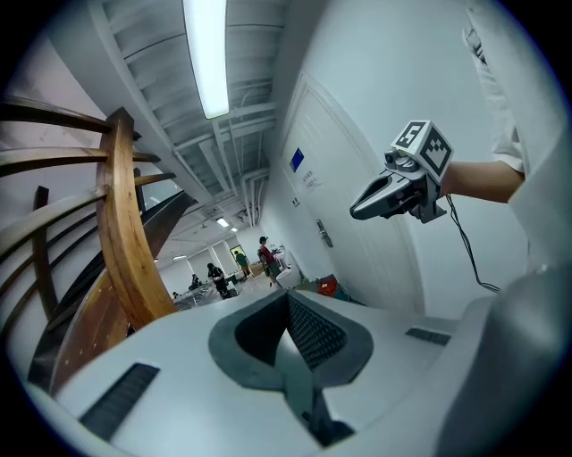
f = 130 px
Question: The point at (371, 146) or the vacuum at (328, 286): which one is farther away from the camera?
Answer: the vacuum at (328, 286)

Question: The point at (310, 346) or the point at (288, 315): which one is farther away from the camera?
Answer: the point at (288, 315)

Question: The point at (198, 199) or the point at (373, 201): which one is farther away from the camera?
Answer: the point at (198, 199)

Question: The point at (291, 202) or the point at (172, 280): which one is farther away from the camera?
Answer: the point at (172, 280)

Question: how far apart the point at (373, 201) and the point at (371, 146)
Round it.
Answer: About 65cm.

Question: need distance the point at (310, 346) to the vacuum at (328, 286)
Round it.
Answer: Just about 158cm.

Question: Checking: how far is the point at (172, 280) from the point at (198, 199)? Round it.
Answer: 388cm

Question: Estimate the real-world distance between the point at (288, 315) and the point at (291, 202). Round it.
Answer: Looks like 189cm.

